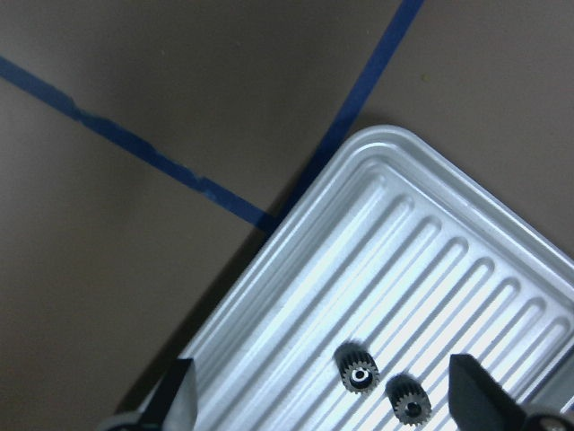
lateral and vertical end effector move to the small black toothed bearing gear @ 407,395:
right by 5.7 cm, then down by 5.6 cm
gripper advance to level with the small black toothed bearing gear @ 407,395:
7.8 cm
